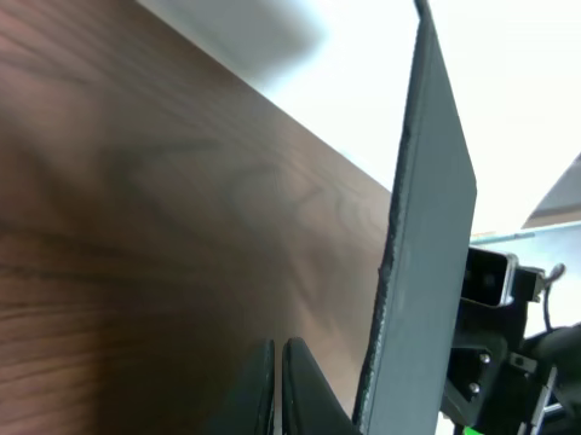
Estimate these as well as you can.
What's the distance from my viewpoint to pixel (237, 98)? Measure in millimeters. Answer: 317 millimeters
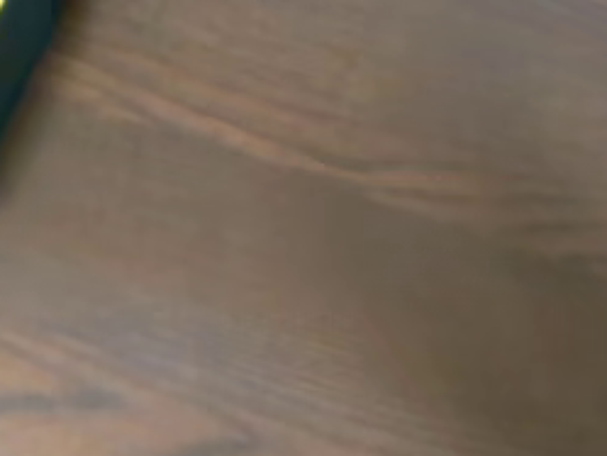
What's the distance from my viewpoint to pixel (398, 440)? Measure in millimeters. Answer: 471 millimeters
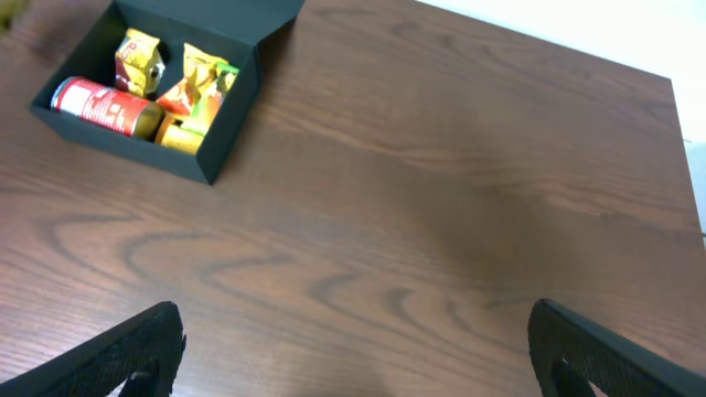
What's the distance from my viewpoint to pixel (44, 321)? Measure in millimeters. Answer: 386 millimeters
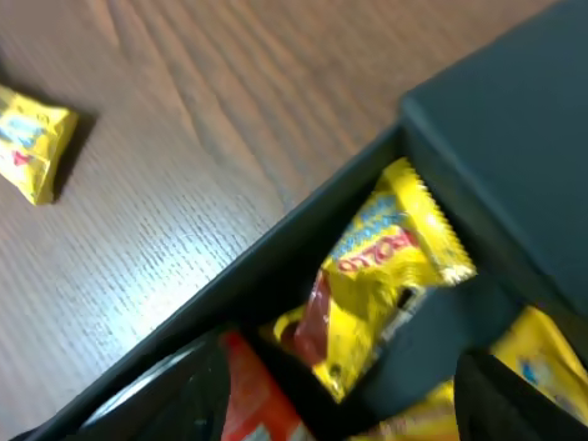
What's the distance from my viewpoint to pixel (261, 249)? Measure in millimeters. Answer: 134 millimeters
